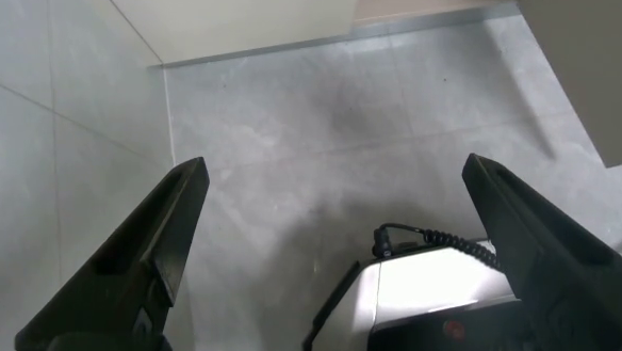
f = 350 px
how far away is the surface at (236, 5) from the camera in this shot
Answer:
0.581 m
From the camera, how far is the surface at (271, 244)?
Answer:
0.753 m
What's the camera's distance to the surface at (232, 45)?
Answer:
0.683 m
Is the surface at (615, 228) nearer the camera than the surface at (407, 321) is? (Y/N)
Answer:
N
